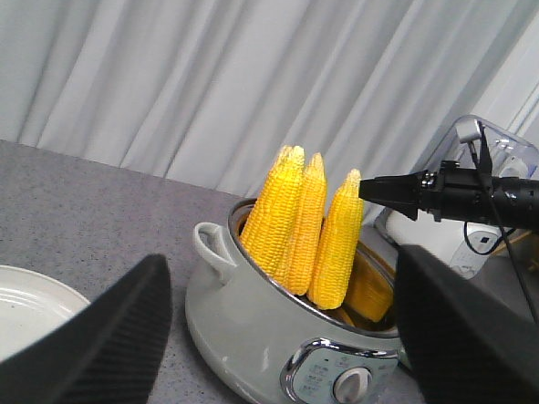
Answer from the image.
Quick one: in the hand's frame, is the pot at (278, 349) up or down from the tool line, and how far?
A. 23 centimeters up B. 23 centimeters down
B
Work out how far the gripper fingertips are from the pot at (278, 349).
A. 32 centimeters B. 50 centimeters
A
